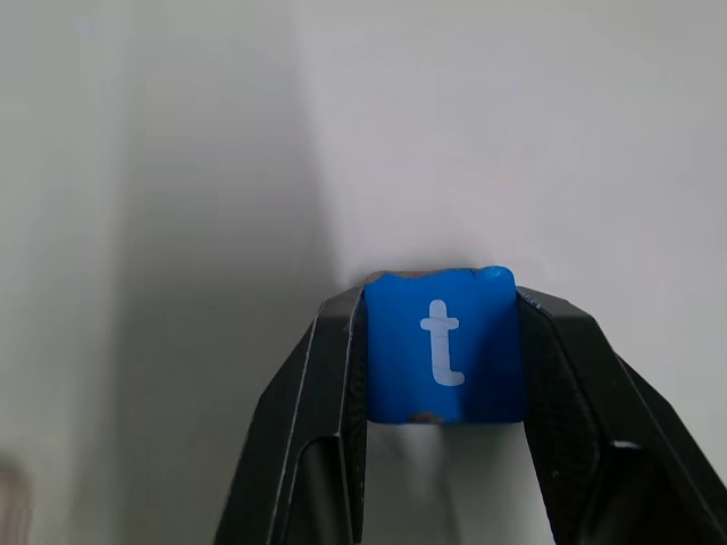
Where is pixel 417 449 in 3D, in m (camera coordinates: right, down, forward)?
(0.012, 0.035, 0.088)

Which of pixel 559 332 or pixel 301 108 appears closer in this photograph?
pixel 559 332

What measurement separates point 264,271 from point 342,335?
0.037 metres

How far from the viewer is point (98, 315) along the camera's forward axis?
0.340 ft

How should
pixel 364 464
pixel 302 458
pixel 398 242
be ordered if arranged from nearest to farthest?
pixel 302 458, pixel 364 464, pixel 398 242

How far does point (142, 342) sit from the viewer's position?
0.101 m

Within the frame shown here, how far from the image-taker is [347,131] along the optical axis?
0.400 feet

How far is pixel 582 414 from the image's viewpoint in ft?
0.203

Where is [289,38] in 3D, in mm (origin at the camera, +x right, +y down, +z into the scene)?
(-21, -71, 135)

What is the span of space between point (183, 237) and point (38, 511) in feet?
0.209

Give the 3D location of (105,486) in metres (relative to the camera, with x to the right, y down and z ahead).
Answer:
(-0.051, 0.044, 0.090)

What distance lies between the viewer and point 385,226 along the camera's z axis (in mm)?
109

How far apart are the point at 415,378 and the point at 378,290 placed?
0.79 inches

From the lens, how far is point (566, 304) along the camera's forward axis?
8.2cm

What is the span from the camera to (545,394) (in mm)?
75

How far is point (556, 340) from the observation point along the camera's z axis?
0.072 m

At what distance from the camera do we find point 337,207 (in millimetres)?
112

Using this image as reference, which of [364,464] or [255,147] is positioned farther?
[255,147]

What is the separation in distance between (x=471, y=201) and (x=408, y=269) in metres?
0.025

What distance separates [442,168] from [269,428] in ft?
0.263

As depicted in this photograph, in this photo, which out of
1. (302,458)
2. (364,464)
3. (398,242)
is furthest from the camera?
(398,242)

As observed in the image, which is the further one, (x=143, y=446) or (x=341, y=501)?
(x=143, y=446)

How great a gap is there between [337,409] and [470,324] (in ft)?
0.129
